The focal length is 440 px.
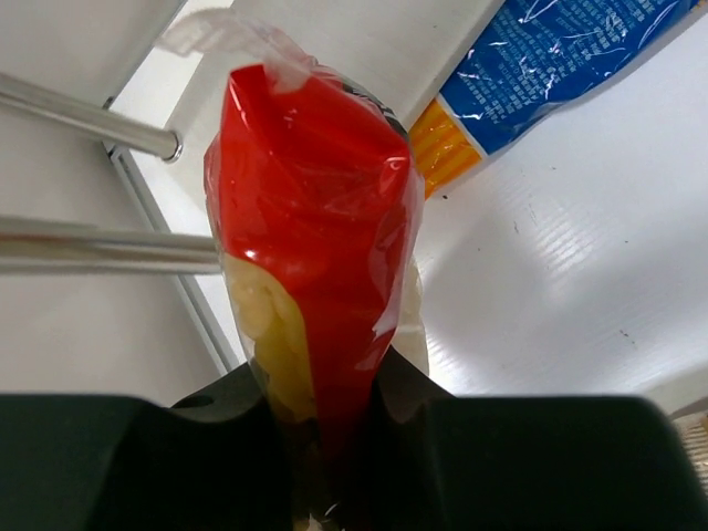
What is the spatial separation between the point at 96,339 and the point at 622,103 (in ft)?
1.588

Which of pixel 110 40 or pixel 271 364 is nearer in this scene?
pixel 271 364

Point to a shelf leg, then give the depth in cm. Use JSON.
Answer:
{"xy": [101, 249], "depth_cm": 20.3}

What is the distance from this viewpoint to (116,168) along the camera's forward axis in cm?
55.7

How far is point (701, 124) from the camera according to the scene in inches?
10.84

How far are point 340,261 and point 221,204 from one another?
0.075 feet

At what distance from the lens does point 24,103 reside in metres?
0.278

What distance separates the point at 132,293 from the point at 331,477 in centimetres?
46.4

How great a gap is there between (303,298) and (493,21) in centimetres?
29.0

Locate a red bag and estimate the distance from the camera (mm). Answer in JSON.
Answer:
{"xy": [315, 221], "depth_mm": 72}

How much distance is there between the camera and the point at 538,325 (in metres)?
0.317

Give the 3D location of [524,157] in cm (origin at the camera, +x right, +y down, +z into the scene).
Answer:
(12.8, -8.4, 32.3)

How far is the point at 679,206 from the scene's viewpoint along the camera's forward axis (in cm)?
28.0

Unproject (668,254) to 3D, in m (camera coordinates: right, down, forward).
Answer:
(0.207, -0.010, 0.282)

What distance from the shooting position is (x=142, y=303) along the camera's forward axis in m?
0.493

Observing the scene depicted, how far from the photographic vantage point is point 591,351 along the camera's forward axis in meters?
0.301

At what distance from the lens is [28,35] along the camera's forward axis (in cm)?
44.9

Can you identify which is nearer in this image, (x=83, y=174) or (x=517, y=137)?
(x=517, y=137)

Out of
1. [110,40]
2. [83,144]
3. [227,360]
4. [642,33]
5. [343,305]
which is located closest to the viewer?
[343,305]
